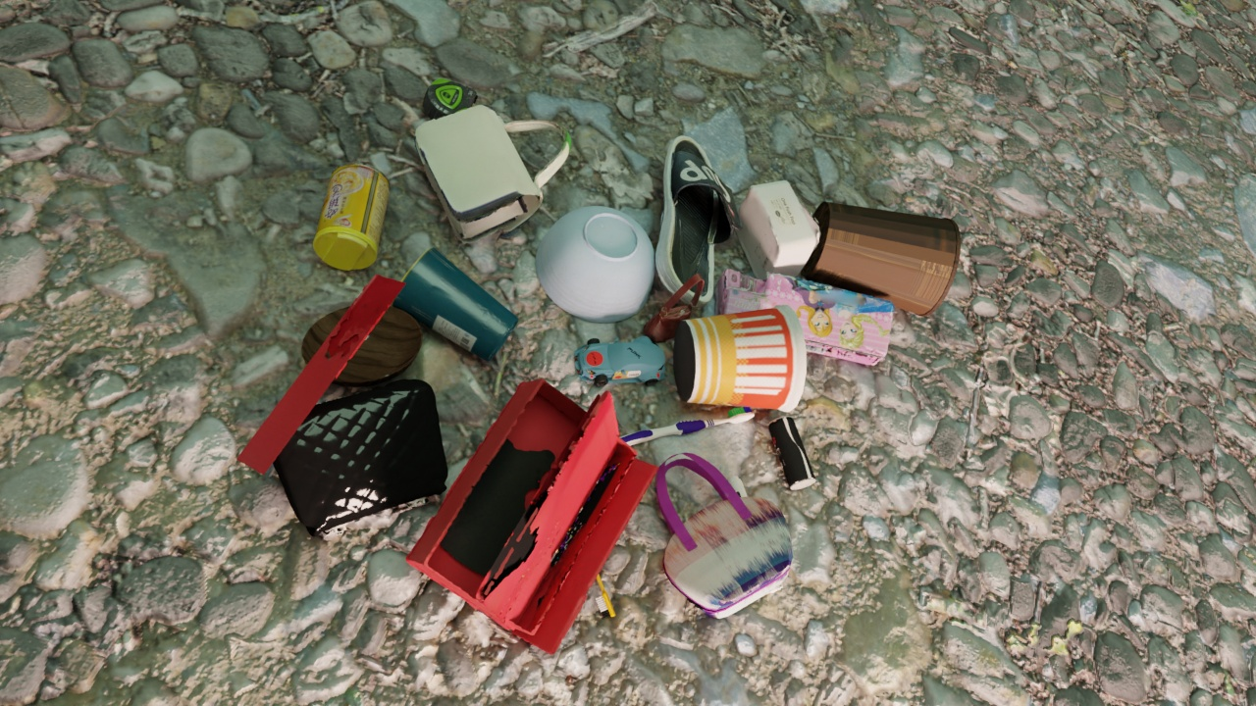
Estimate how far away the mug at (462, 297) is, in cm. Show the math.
Endpoints: (407, 271), (506, 339)
Physical size: about 13.1 cm
Apparent size = sqrt((506 - 407)^2 + (339 - 271)^2) = 120 px
Focal length: about 900 px
Depth = focal length * physical size / apparent size = 900 * 13.1 / 120 = 98.2 cm
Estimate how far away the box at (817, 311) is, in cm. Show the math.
Endpoints: (718, 293), (890, 336)
Physical size: about 22.2 cm
Apparent size = sqrt((890 - 718)^2 + (336 - 293)^2) = 177 px
Depth = focal length * physical size / apparent size = 900 * 22.2 / 177 = 112.9 cm
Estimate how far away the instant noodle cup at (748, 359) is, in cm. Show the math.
Endpoints: (673, 359), (807, 359)
Physical size: about 15.2 cm
Apparent size = 807 - 673 = 134 px
Depth = focal length * physical size / apparent size = 900 * 15.2 / 134 = 102.1 cm
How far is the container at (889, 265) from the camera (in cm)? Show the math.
Endpoints: (813, 216), (960, 248)
Physical size: about 19.7 cm
Apparent size = sqrt((960 - 813)^2 + (248 - 216)^2) = 150 px
Depth = focal length * physical size / apparent size = 900 * 19.7 / 150 = 118.2 cm
